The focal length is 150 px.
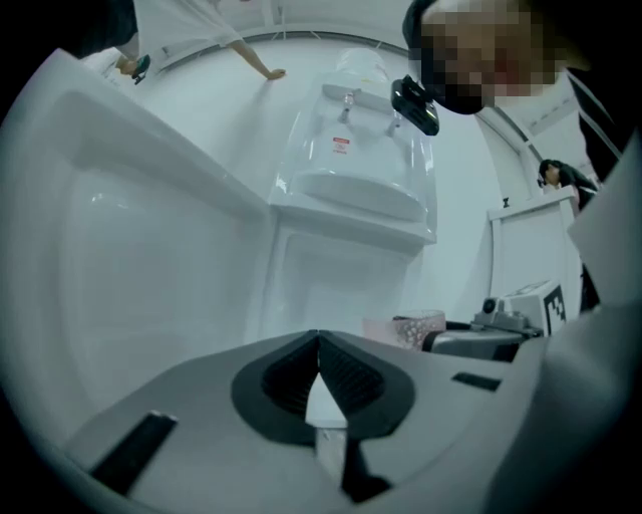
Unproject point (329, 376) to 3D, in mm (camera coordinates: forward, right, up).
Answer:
(90, 6, -85)

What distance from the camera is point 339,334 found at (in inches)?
3.85

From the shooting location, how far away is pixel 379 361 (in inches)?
2.46

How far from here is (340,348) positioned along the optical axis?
0.081m

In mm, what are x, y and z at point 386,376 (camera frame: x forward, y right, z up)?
(50, 27, -50)

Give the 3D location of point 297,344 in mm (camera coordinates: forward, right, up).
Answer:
(85, -15, -54)

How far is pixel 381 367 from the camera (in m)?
0.057

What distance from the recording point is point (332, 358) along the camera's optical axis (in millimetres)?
88

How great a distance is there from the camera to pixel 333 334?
98 millimetres

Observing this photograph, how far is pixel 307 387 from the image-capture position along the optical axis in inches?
3.47

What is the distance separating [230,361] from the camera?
58 mm

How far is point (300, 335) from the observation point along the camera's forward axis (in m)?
0.096
